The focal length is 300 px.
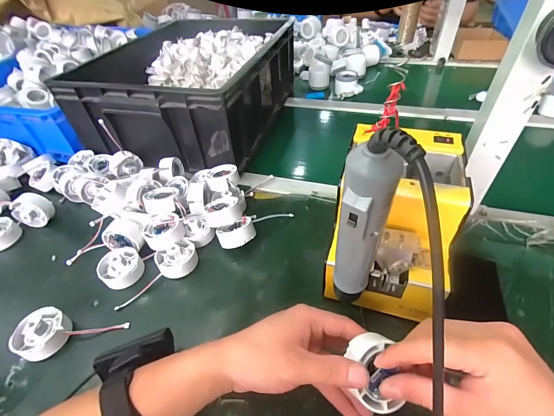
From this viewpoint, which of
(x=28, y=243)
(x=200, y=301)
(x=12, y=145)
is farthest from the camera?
(x=12, y=145)

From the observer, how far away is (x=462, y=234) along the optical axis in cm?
42.8

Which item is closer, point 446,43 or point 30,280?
point 30,280

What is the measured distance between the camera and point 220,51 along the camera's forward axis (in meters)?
0.718

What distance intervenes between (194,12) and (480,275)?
134.3 centimetres

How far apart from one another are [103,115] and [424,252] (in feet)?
1.786

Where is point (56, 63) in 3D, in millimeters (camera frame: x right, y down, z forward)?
(-550, -360, 744)

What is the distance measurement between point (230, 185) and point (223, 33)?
48.1 centimetres

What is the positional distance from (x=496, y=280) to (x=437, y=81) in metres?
0.791

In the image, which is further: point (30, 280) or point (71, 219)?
point (71, 219)

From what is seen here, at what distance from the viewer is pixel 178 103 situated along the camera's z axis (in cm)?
47.7

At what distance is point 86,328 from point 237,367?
0.239m

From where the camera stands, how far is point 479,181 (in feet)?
1.314

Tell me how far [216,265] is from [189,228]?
71 millimetres

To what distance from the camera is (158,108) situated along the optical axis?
48.4cm

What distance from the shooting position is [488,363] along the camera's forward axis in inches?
7.35

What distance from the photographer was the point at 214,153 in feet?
1.757

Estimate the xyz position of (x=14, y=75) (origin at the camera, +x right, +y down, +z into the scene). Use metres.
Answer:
(-0.680, -0.342, 0.772)

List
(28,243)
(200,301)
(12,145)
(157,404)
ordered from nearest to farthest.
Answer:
(157,404)
(200,301)
(28,243)
(12,145)

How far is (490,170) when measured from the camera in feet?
1.276

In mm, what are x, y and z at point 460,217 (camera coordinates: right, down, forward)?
(178, 9, 289)

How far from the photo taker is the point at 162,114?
49.2 cm

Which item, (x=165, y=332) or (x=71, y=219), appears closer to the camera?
(x=165, y=332)
